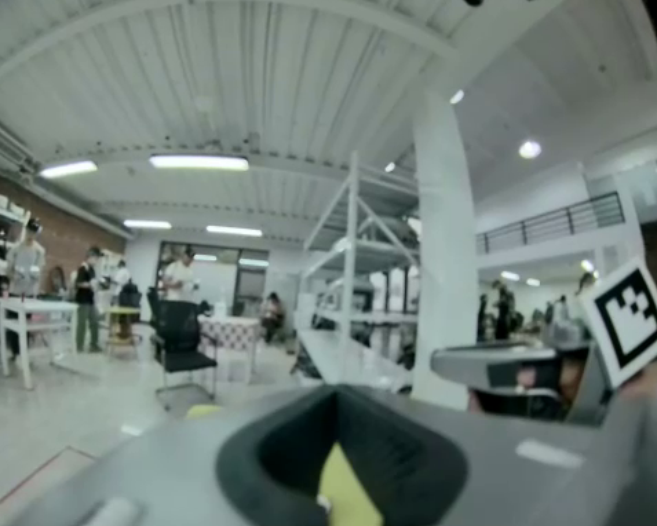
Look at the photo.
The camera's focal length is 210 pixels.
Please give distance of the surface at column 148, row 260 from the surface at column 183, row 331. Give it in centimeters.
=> 417 cm
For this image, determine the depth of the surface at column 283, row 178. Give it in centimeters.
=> 309 cm
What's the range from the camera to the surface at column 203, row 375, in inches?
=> 88 in
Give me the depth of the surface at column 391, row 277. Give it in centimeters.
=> 702 cm
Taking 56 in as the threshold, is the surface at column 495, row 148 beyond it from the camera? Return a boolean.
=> true
